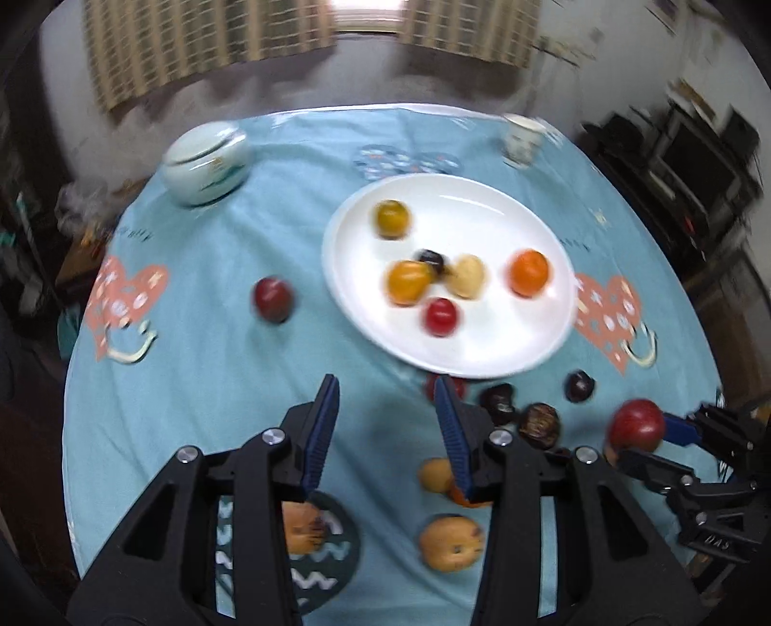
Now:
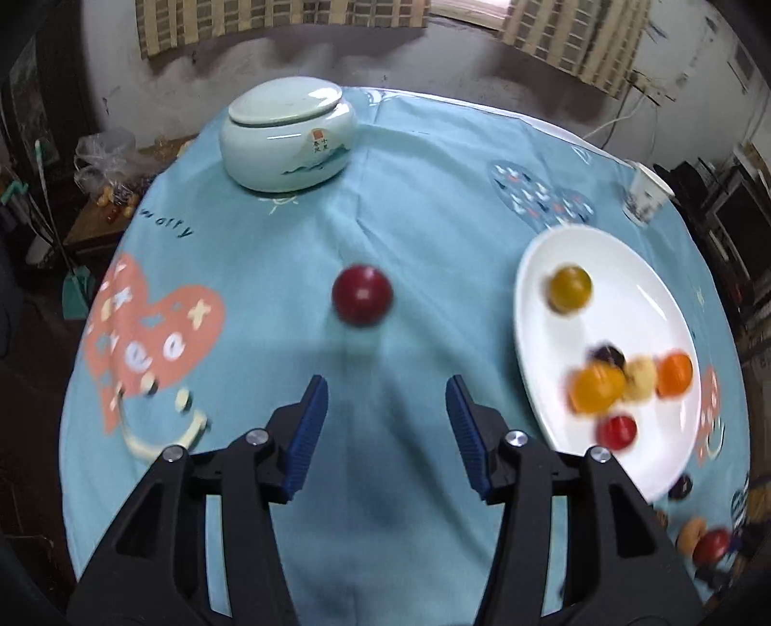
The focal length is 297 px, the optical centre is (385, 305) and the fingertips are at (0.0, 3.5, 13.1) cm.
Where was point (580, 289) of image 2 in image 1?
[393, 215]
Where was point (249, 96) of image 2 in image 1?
[177, 144]
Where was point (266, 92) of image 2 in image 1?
[187, 139]
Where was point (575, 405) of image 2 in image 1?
[392, 300]
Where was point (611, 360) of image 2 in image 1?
[429, 260]
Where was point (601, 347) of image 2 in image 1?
[421, 253]
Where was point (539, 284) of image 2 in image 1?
[368, 221]
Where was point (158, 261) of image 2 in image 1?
[131, 257]
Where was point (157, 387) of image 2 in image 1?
[129, 323]
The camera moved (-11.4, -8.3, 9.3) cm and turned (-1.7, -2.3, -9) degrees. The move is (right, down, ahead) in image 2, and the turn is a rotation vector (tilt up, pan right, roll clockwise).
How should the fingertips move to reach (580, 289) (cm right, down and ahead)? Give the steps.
In image 1: (393, 215)
Lens distortion: too large to triangulate
Estimated depth ~ 18.7 cm
Right of the camera ~ 14.6 cm
Down from the camera ~ -1.2 cm
Offset = (right, down, depth) - fingertips = (14.6, -1.2, 18.7) - (0.0, 3.5, 13.1) = (14.6, -4.7, 5.6) cm
Between the fingers? no
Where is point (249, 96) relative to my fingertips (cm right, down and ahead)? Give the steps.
In image 1: (177, 144)
Lens distortion: too large to triangulate
Estimated depth ~ 19.8 cm
Right of the camera ~ -12.3 cm
Down from the camera ~ -19.1 cm
Offset = (right, down, depth) - fingertips = (-12.3, -19.1, 19.8) - (0.0, 3.5, 13.1) = (-12.3, -22.6, 6.7) cm
Between the fingers? no
